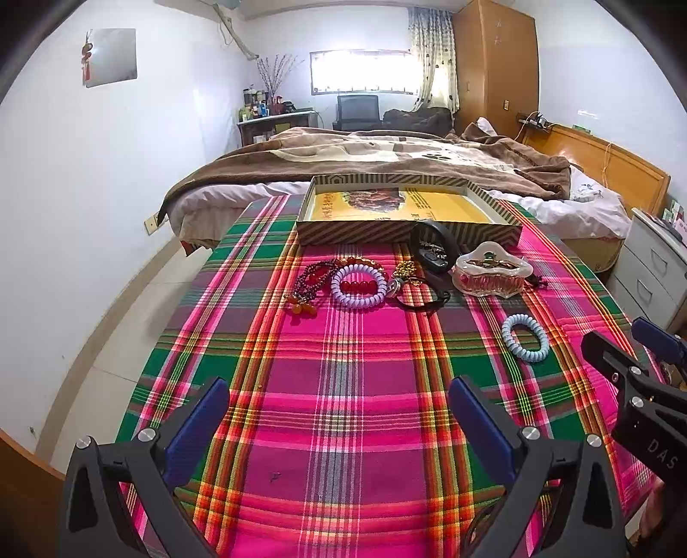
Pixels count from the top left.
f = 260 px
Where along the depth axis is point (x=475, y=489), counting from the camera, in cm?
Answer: 11.6 cm
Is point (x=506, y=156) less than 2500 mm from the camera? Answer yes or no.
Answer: Yes
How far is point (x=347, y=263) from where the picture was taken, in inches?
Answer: 11.9 in
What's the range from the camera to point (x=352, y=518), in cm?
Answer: 11.3 cm
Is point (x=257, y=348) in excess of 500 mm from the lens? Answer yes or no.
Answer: No
